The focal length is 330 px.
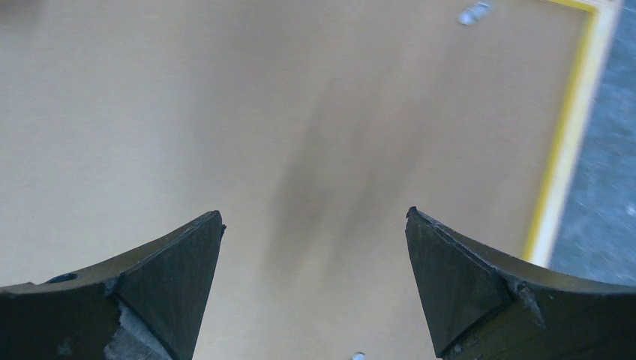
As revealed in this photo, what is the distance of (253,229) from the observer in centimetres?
22.7

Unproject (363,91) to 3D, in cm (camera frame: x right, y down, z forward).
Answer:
(3.3, -6.3, 22.8)

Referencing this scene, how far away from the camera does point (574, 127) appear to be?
248 millimetres

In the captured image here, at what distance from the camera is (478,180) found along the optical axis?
247 millimetres

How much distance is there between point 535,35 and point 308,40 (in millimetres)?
169

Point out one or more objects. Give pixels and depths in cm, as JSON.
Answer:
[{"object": "board", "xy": [226, 112], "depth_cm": 21.6}]

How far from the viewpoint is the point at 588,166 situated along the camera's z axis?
0.257 metres

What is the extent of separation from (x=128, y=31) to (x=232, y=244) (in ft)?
0.506

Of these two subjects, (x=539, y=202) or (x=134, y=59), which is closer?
(x=134, y=59)

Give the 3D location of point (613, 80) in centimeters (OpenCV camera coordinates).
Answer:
(23.0, -7.8, 24.9)

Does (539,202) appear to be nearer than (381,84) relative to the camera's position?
No

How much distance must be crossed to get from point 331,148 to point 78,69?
172 mm

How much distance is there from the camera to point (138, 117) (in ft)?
0.698

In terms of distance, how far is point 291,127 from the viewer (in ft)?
0.733

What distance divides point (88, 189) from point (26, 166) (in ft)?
0.130

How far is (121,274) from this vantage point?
76 mm

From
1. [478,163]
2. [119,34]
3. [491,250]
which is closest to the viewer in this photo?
[491,250]

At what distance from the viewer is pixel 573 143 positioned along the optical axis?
25.0 centimetres
